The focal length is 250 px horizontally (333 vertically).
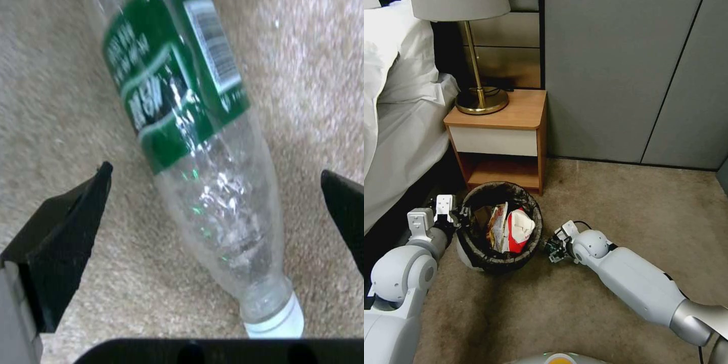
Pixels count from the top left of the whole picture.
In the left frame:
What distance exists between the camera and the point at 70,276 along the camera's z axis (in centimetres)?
9.1

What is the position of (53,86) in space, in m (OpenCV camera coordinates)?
(-0.084, -0.047, 0.167)

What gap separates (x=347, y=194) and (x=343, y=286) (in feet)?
0.290

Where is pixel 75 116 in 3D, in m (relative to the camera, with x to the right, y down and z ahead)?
(-0.070, -0.032, 0.166)

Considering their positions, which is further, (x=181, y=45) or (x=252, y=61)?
(x=252, y=61)

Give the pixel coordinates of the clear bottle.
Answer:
(208, 166)

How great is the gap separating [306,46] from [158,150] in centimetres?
12.3

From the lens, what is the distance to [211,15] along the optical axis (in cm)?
10.9

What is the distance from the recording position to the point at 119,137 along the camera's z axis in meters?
0.166

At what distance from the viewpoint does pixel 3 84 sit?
16.7cm

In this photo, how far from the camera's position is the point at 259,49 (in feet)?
0.534

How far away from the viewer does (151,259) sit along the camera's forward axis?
0.164 metres

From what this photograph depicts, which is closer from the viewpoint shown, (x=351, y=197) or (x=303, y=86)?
(x=351, y=197)

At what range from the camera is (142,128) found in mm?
115

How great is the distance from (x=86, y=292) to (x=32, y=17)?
140 mm

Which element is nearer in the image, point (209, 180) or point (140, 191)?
point (209, 180)

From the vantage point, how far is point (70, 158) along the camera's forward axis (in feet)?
0.545

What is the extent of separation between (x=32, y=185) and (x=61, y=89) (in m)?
0.050
